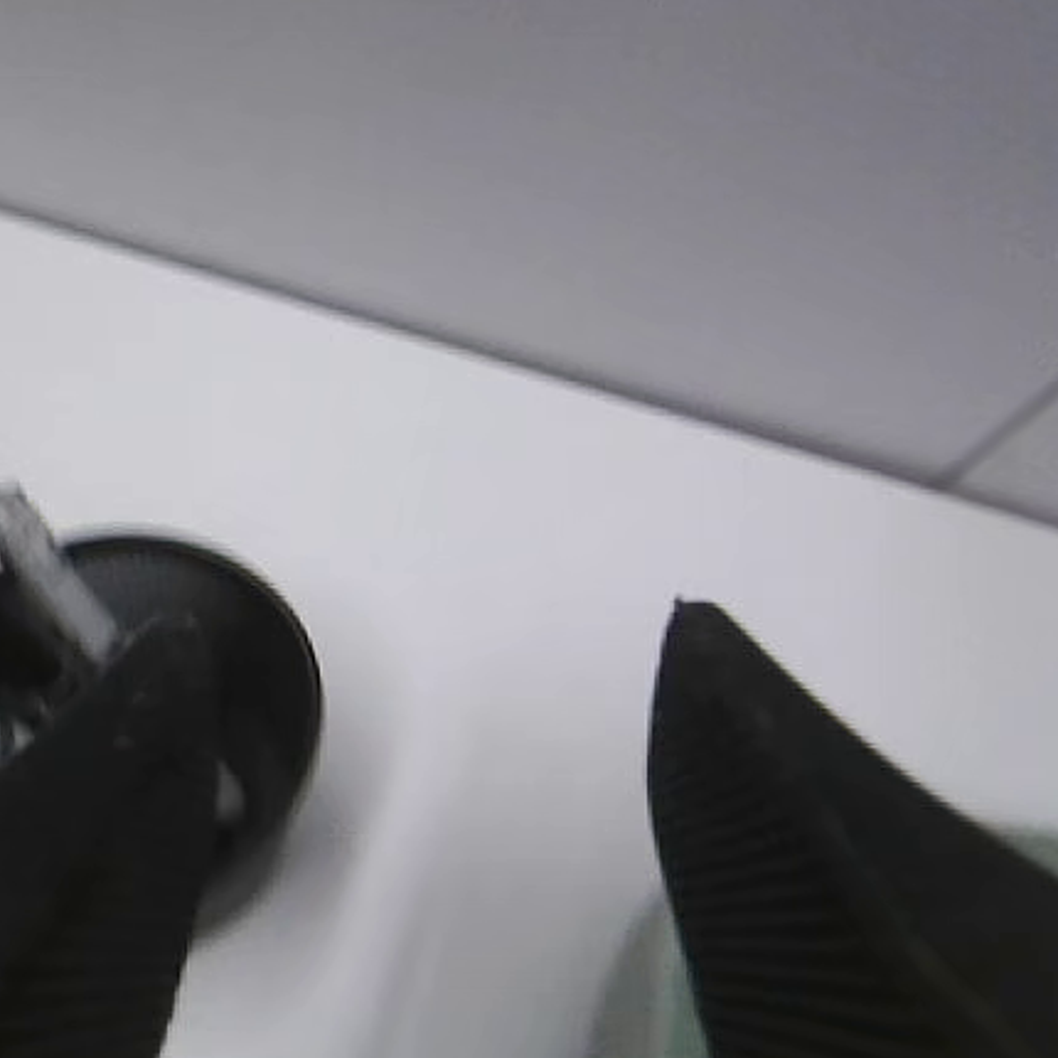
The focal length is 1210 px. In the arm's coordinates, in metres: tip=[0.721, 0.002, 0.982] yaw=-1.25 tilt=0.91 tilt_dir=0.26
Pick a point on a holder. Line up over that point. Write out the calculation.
Holder: at (279, 675)
Spot straight below the gripper: (360, 939)
Offset right in the image: about -0.021 m
Offset up in the image: about 0.042 m
Image right, in the arm's axes = (cos(yaw), sin(yaw)) = (cos(-1.25), sin(-1.25)) = (0.315, -0.949)
Image up, in the arm's axes = (-sin(yaw), cos(yaw)) = (0.949, 0.315)
Move = offset right * image right + offset up * image up = -0.021 * (0.315, -0.949) + 0.042 * (0.949, 0.315) = (0.033, 0.033) m
New position = tip + move = (0.721, 0.002) + (0.033, 0.033) = (0.754, 0.035) m
Length of the move = sqrt(0.033^2 + 0.033^2) = 0.047 m
Lined up before the move (within 0.02 m)? 0.047 >= 0.02, so no
